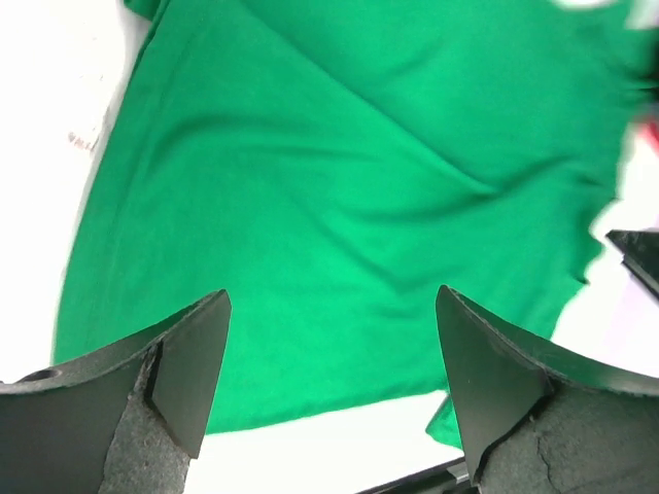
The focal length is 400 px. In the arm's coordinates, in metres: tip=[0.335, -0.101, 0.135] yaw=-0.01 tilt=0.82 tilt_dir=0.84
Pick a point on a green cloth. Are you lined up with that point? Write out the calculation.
Green cloth: at (327, 162)
Where the gripper would land, going straight down: (217, 232)
Offset right in the image: about 0.080 m
Offset up in the image: about 0.037 m
Image right, in the arm's axes = (cos(yaw), sin(yaw)) = (cos(-0.01), sin(-0.01)) = (1.000, -0.010)
Image up, in the arm's axes = (-sin(yaw), cos(yaw)) = (0.010, 1.000)
Move = offset right * image right + offset up * image up = 0.080 * (1.000, -0.010) + 0.037 * (0.010, 1.000) = (0.080, 0.036) m
New position = tip + move = (0.335, -0.101) + (0.080, 0.036) = (0.415, -0.065) m
Distance to move = sqrt(0.080^2 + 0.036^2) = 0.088 m
Lined up (within 0.02 m)? 0.088 >= 0.02, so no
